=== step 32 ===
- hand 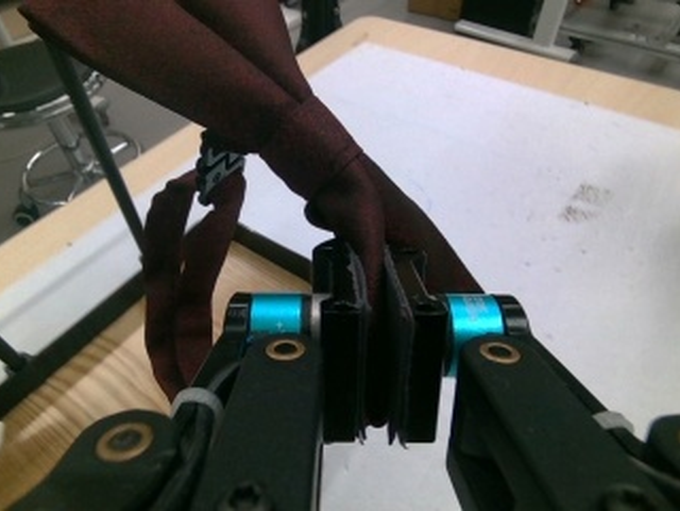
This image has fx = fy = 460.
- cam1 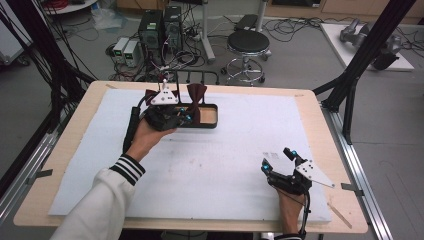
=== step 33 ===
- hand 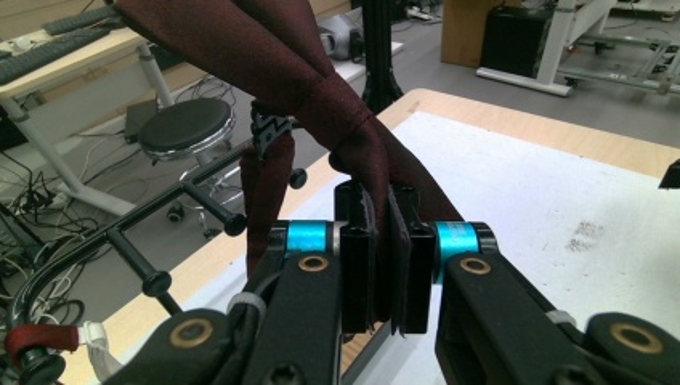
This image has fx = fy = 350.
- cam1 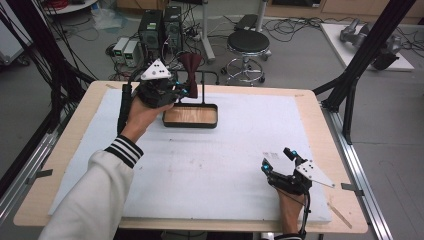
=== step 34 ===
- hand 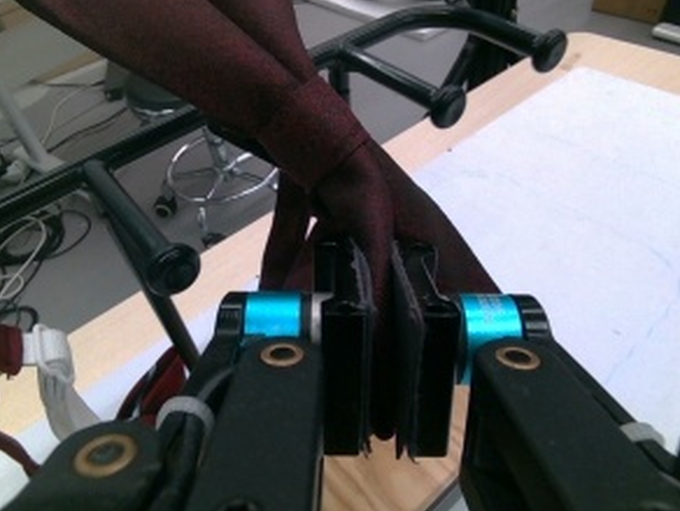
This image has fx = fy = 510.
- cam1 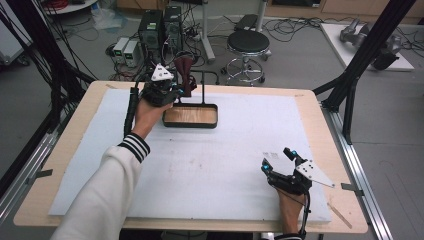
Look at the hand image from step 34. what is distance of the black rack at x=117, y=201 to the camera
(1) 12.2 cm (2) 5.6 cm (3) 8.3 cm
(1)
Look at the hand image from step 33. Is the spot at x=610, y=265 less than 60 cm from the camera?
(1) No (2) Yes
(2)
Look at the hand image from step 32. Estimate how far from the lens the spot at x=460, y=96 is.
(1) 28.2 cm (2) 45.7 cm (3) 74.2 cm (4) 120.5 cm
(2)
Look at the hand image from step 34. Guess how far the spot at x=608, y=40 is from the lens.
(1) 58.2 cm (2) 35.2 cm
(1)
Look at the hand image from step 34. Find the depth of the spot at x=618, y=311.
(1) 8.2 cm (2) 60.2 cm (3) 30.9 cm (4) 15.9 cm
(3)
